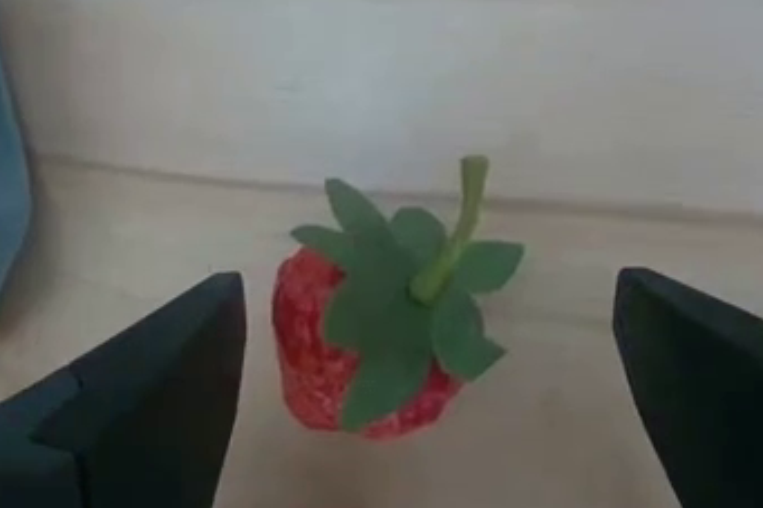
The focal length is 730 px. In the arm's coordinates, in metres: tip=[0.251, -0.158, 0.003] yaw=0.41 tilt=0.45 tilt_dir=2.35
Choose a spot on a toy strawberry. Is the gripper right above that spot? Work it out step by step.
Toy strawberry: pixel (383, 327)
Where the gripper would land: (433, 296)
Gap right in the image ~ -0.006 m
Gap up in the image ~ -0.004 m
Image right, in the arm's axes = (cos(yaw), sin(yaw)) = (cos(0.41), sin(0.41)) = (0.917, 0.399)
Image up, in the arm's axes = (-sin(yaw), cos(yaw)) = (-0.399, 0.917)
Move = gap right * image right + gap up * image up = -0.006 * (0.917, 0.399) + (-0.004) * (-0.399, 0.917) = (-0.004, -0.006) m
Goal = tip + move = (0.251, -0.158) + (-0.004, -0.006) = (0.247, -0.164) m
Length of the move = sqrt((-0.004)**2 + (-0.006)**2) = 0.007 m
Lined up (within 0.02 m)? 0.007 < 0.02, so yes
